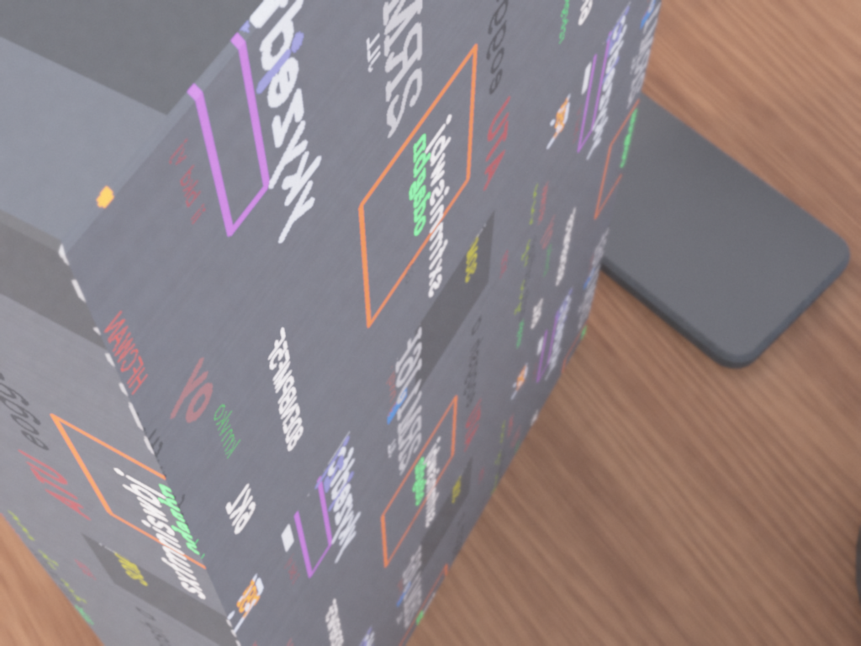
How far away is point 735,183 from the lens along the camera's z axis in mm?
472

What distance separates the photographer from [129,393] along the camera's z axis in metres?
0.135

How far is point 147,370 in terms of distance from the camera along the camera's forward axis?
0.136 m

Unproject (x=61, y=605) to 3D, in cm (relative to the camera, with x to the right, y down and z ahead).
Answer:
(-11.7, 9.0, 39.8)

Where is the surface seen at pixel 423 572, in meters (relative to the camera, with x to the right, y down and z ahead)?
(-0.002, 0.072, 0.360)

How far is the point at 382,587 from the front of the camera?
31.4cm

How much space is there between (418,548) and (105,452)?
18.6 cm

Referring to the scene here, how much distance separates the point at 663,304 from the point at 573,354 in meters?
0.037

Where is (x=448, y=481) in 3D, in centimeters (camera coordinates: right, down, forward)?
(0.5, 4.2, 33.2)

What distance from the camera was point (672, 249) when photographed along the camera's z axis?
457 mm

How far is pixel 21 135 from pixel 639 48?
21.5cm

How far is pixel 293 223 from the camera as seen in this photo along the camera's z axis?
0.155 m

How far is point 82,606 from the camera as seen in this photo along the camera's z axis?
283 millimetres

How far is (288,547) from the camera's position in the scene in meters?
0.219

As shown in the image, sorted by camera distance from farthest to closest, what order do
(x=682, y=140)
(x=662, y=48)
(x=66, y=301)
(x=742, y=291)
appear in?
1. (x=662, y=48)
2. (x=682, y=140)
3. (x=742, y=291)
4. (x=66, y=301)

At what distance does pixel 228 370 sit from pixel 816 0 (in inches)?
17.39

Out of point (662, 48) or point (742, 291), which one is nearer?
point (742, 291)

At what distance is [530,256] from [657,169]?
0.631ft

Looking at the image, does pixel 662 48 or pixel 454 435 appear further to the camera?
pixel 662 48

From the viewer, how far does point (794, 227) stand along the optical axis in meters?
0.462

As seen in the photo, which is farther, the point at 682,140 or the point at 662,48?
the point at 662,48

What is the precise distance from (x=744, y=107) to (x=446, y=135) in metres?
0.334

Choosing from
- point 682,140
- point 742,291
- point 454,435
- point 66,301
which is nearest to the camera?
point 66,301
